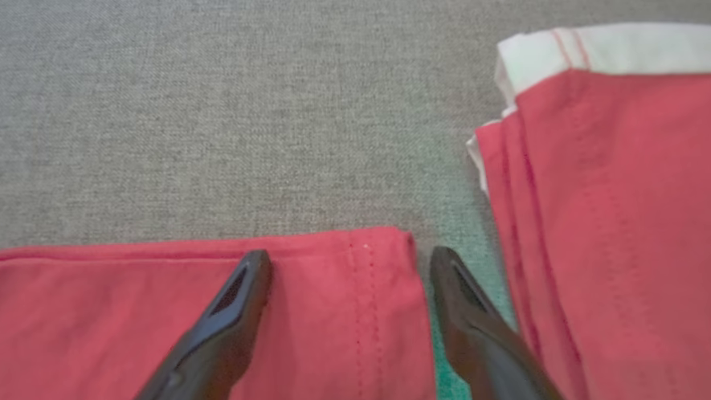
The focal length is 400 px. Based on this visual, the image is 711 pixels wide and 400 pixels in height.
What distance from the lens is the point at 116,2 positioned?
0.16 m

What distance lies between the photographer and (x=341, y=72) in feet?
0.46

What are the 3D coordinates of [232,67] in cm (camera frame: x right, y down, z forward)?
(-4.3, -4.6, 14.0)

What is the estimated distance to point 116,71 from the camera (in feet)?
0.46

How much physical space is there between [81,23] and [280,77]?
87mm

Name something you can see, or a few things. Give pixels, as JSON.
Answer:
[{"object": "garment", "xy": [71, 348]}]

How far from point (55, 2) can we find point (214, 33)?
7.4 cm

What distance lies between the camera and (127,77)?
0.14 metres

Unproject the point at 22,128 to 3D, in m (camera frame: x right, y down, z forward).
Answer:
(-0.113, -0.024, 0.129)

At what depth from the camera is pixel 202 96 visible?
0.441ft

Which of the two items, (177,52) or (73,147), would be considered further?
(177,52)

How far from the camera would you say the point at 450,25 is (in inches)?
5.83

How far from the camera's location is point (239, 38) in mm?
147

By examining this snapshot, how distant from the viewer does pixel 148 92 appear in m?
0.14

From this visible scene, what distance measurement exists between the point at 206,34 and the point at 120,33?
3.4cm

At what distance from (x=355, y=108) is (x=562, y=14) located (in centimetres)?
8.7
